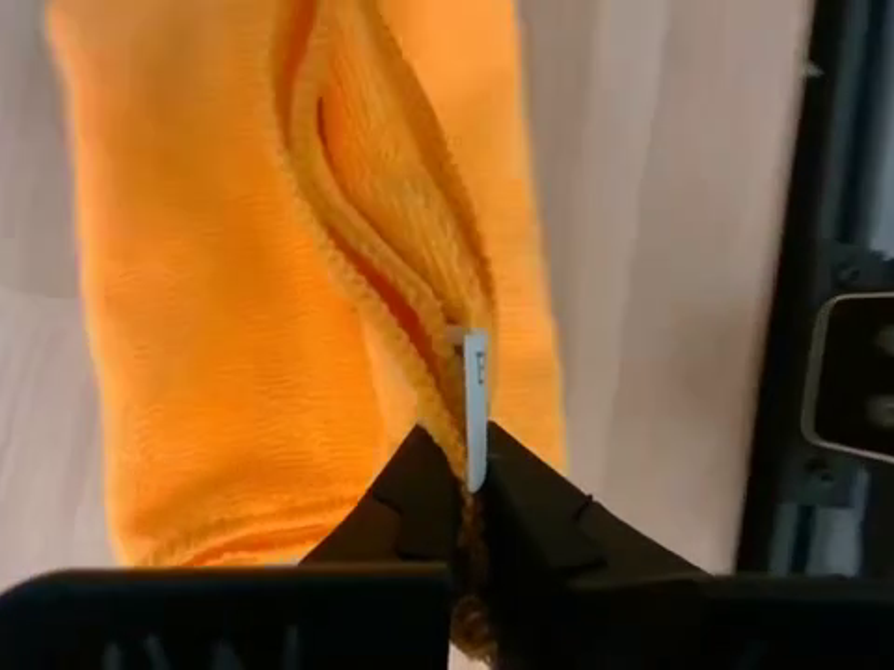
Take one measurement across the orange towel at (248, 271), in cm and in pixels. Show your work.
True size ≈ 11.9 cm
Opposite edges: (81, 292), (540, 235)
Size in pixels = √((540 − 81)² + (292 − 235)²) = 463 px
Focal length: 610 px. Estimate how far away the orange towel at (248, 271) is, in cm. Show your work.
Depth = focal length × true size ÷ size in pixels = 610 × 11.9 ÷ 463 = 15.7 cm
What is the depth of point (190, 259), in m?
0.148
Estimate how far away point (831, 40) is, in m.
0.185
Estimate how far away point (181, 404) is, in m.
0.146
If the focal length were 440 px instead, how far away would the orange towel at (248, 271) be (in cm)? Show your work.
Depth = focal length × true size ÷ size in pixels = 440 × 11.9 ÷ 463 = 11.3 cm
